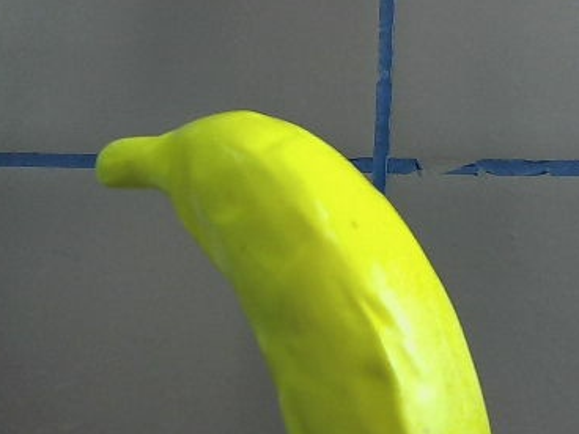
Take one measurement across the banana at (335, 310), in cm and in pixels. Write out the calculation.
Physical size ~ 3.6 cm
Opposite edges: (265, 355), (424, 254)
Apparent size = sqrt((424 - 265)**2 + (355 - 254)**2) = 188 px
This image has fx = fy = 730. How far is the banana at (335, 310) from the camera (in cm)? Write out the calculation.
Distance from the camera = focal length * physical size / apparent size = 730 * 3.6 / 188 = 14.0 cm
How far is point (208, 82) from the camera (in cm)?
49.7
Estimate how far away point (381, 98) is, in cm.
46.7
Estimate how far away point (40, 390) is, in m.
0.456
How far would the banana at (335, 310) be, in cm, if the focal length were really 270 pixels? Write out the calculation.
Distance from the camera = focal length * physical size / apparent size = 270 * 3.6 / 188 = 5.2 cm
